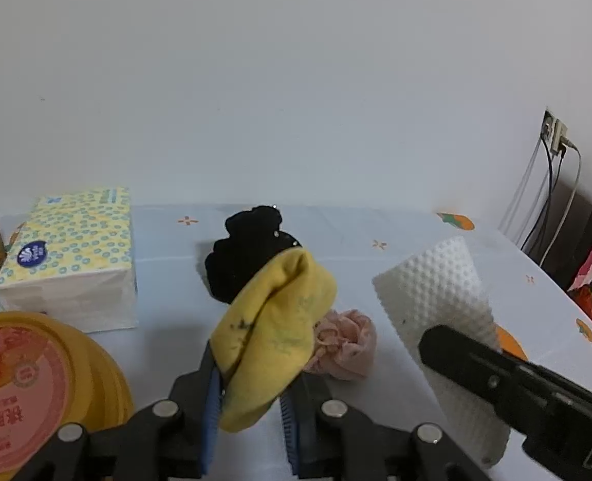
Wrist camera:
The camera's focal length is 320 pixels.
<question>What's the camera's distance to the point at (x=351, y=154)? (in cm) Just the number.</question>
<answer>40.5</answer>
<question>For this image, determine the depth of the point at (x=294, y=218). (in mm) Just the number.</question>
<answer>375</answer>
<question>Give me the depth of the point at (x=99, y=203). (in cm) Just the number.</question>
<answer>20.6</answer>
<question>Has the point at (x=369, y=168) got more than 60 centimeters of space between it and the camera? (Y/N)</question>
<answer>N</answer>
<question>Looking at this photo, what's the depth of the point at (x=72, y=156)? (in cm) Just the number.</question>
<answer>26.5</answer>
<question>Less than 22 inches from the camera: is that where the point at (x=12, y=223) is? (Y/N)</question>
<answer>Y</answer>
